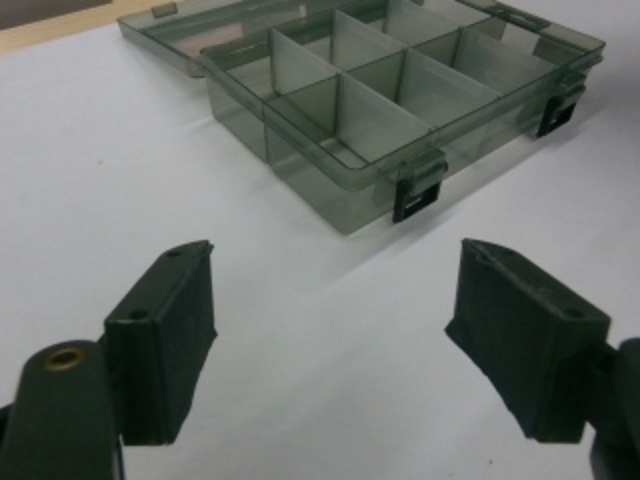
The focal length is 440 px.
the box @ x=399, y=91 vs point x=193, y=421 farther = The box @ x=399, y=91.
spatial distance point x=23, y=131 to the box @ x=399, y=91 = 22.5cm.
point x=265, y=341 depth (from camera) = 17.0cm.
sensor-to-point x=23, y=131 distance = 24.9cm.
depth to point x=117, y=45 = 32.2cm.
